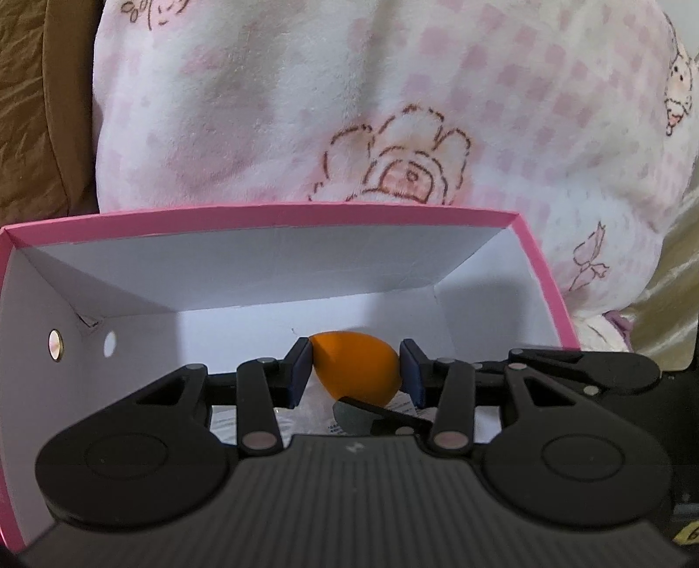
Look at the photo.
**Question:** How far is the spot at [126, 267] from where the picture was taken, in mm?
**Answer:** 132 mm.

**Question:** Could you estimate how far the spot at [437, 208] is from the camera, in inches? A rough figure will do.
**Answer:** 6 in.

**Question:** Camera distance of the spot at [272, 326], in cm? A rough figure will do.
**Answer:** 21 cm.

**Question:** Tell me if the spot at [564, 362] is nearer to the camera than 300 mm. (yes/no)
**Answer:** Yes.

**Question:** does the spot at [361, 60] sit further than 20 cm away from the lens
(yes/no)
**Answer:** No.

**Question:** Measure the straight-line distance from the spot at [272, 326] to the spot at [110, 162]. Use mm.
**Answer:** 149 mm.

